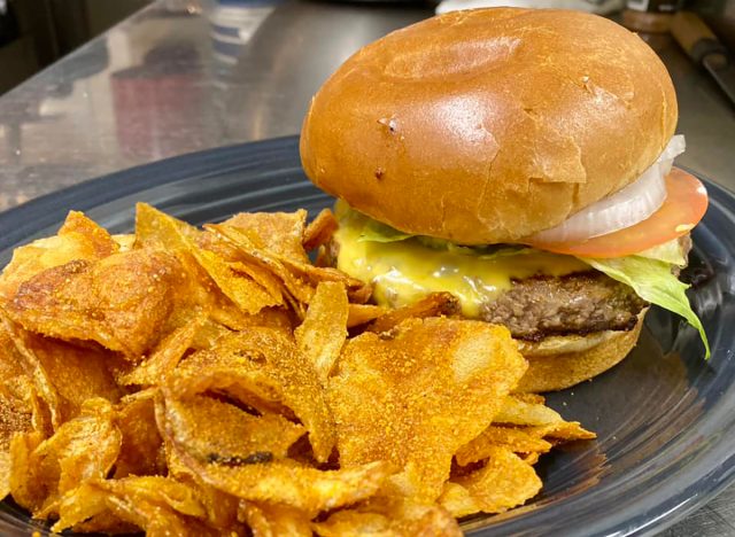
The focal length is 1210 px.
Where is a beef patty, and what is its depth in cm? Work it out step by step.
Location: (564, 305)
Edge pixels: (480, 311), (645, 302)
Size in pixels = √((645 - 480)² + (311 - 302)²) = 165 px
Actual size ≈ 4.9 cm
Depth = focal length · actual size / size in pixels = 1210 · 4.9 / 165 = 35.9 cm
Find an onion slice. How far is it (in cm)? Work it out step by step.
Location: (619, 203)
Edge pixels: (532, 241), (685, 147)
Size in pixels = √((685 - 532)² + (241 - 147)²) = 180 px
Actual size ≈ 5.3 cm
Depth = focal length · actual size / size in pixels = 1210 · 5.3 / 180 = 35.6 cm
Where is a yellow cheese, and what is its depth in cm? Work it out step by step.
Location: (436, 267)
Edge pixels: (338, 256), (586, 270)
Size in pixels = √((586 - 338)² + (270 - 256)²) = 248 px
Actual size ≈ 7.4 cm
Depth = focal length · actual size / size in pixels = 1210 · 7.4 / 248 = 36.1 cm
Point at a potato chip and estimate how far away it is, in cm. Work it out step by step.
Location: (292, 482)
Edge pixels: (179, 457), (379, 487)
Size in pixels = √((379 - 179)² + (487 - 457)²) = 202 px
Actual size ≈ 4.7 cm
Depth = focal length · actual size / size in pixels = 1210 · 4.7 / 202 = 28.2 cm
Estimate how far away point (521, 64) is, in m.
0.35
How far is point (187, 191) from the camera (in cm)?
47.3
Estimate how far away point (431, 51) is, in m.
0.37
